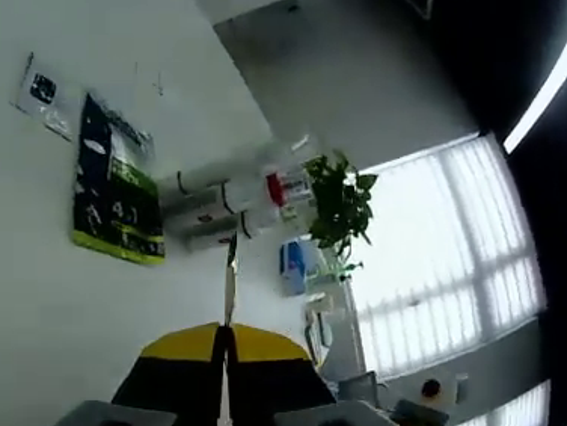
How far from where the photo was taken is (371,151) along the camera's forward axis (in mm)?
2649

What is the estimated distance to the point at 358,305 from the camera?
2.445 meters

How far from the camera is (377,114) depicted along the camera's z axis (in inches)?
106.22

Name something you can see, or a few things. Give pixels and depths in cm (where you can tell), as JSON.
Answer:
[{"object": "red cap", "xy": [276, 189], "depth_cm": 36.5}, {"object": "thin gold foil packet", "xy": [231, 268]}, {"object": "small printed card", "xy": [41, 86], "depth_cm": 18.4}, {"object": "potted plant", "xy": [340, 204], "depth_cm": 109.7}]

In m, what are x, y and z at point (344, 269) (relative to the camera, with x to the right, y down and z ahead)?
(0.291, 0.265, 1.468)

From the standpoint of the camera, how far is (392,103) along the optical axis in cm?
269.5

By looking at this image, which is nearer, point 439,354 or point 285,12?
point 439,354

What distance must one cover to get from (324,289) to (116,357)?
4.047 ft

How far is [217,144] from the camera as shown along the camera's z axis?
24.42 inches

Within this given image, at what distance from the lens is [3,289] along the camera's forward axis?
0.127 m

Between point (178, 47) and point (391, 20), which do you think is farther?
point (391, 20)

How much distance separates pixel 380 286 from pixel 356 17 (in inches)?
106.04

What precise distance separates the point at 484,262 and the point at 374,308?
3.430 ft

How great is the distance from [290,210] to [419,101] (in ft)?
7.233

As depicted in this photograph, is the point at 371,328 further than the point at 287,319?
Yes

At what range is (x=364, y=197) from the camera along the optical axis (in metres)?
1.252

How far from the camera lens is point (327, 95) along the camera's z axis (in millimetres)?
2808

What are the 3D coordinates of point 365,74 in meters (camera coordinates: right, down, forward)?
(0.835, -1.280, 2.791)
